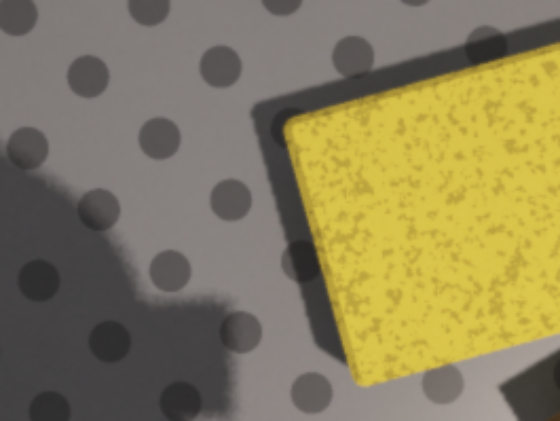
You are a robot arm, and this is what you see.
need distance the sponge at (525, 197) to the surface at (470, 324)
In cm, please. ~3.1 centimeters
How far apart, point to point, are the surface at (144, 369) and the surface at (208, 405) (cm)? ~1.8 centimeters
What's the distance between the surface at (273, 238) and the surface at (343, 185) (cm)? ~3.3 centimeters
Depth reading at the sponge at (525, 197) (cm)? ~19.9 centimeters
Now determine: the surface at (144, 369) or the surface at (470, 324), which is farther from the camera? The surface at (144, 369)
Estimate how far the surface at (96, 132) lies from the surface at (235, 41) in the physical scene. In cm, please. ~4.1 centimeters
